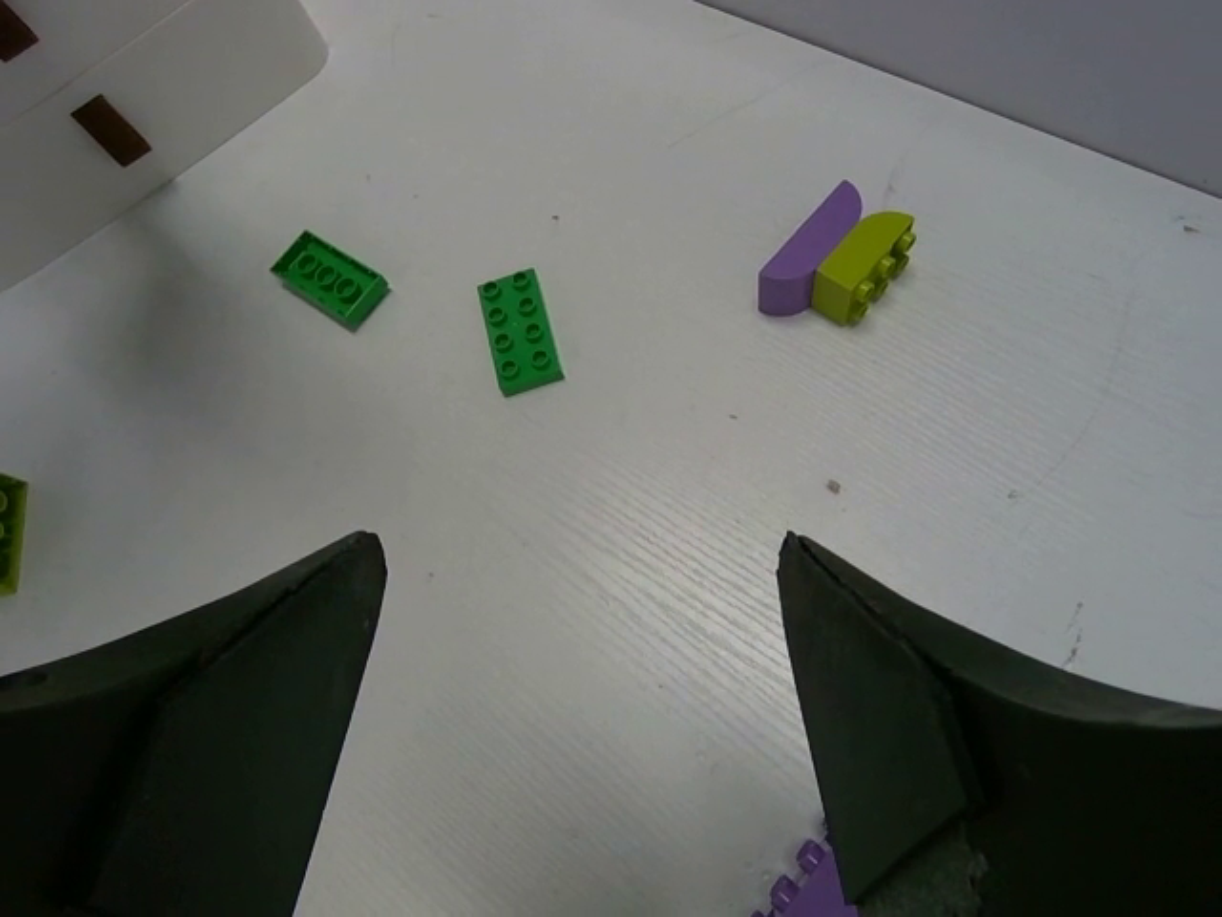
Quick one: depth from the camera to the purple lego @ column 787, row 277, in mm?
334 millimetres

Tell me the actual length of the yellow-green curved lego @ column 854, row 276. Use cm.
5.6 centimetres

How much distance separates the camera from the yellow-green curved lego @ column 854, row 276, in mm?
328 millimetres

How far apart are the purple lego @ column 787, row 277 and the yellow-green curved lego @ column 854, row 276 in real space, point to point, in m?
0.029 metres

